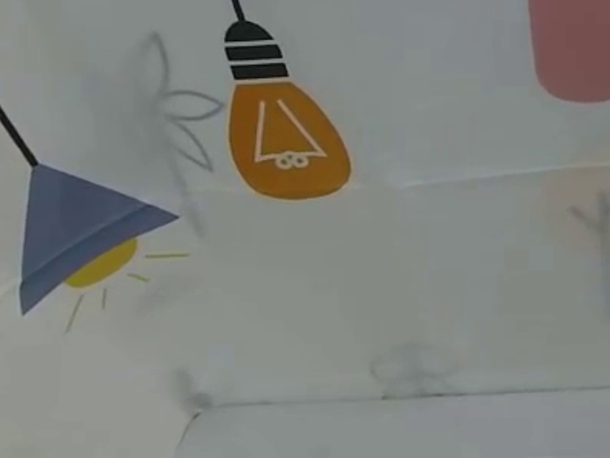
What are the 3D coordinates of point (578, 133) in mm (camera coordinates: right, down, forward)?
(210, -83, 515)

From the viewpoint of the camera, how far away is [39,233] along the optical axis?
631 millimetres

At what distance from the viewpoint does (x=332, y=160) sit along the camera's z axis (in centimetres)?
58.6

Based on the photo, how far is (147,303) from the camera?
28.74 inches

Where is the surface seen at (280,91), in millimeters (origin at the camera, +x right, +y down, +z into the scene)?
(-17, -118, 560)

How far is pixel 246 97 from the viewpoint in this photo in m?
0.57

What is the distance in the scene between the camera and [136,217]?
68.5 cm

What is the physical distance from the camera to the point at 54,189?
631 mm

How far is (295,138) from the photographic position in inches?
23.04

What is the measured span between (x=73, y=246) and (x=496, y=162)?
13.90 inches

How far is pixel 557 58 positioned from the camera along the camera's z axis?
1.564 ft

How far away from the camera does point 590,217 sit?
1.854 ft

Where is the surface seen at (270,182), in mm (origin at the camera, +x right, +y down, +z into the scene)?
(-26, -45, 624)

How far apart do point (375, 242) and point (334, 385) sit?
22.8cm
